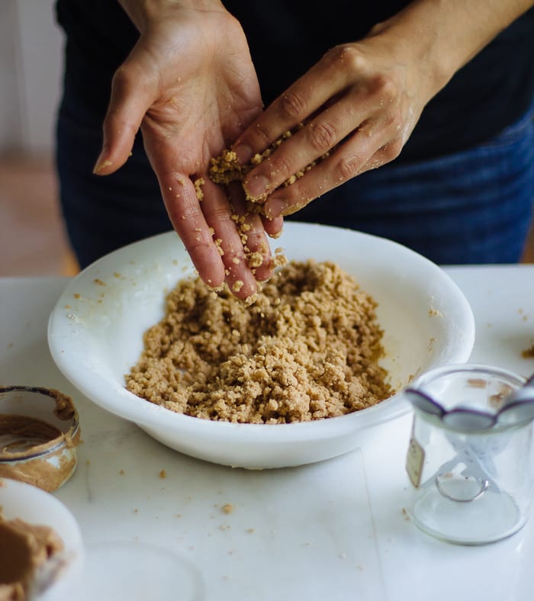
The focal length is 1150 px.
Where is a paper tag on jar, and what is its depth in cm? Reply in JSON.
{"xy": [414, 461], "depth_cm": 66.9}
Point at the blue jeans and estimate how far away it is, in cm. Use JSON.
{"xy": [369, 204], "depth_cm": 97.6}
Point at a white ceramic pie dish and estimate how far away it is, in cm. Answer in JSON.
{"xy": [139, 305], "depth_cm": 81.3}
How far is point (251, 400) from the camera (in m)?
0.72
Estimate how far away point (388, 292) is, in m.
0.82
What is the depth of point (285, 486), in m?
0.71
